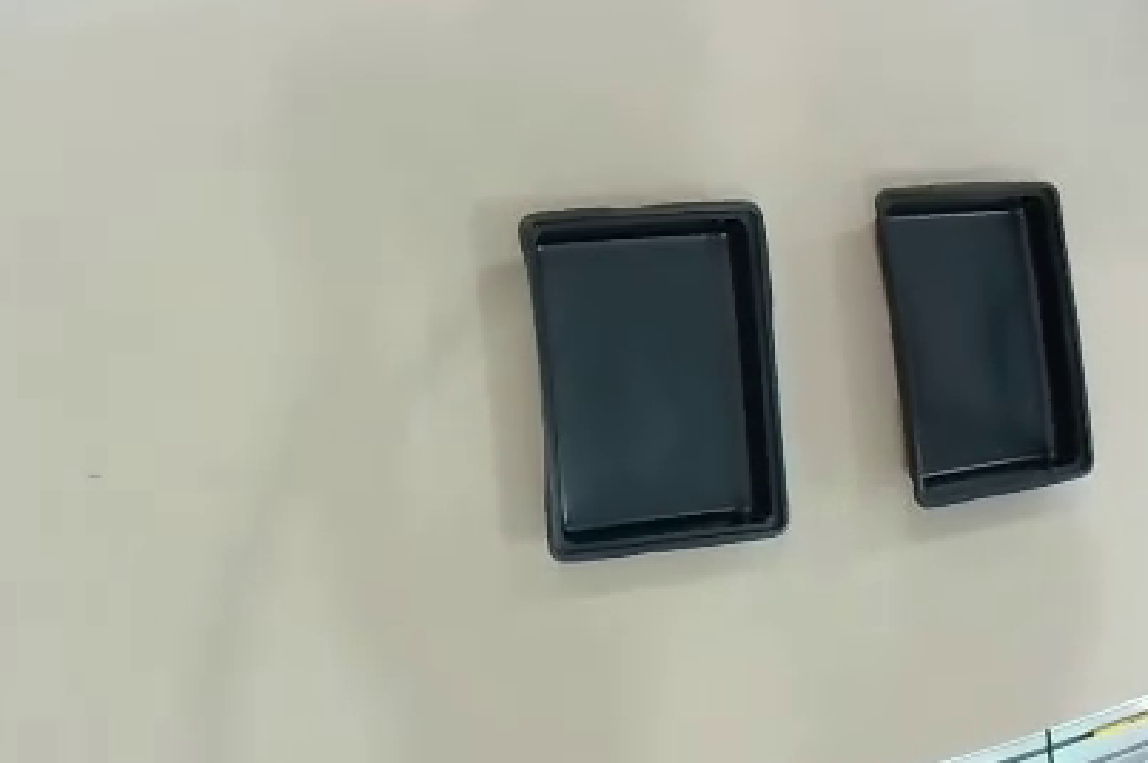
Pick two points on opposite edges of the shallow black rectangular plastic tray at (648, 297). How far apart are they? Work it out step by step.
True span ≈ 18.8 cm
Opposite edges: (641, 210), (670, 548)
Span in the image = √((670 - 641)² + (548 - 210)²) = 339 px
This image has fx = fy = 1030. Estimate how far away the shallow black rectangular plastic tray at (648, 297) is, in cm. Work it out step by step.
Distance = focal length · true span / span in the image = 1030 · 18.8 / 339 = 57.1 cm
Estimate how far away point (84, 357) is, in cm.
55.4
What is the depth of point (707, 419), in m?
0.585
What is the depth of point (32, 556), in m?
0.564
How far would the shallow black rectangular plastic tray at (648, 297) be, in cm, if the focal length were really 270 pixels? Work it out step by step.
Distance = focal length · true span / span in the image = 270 · 18.8 / 339 = 15.0 cm
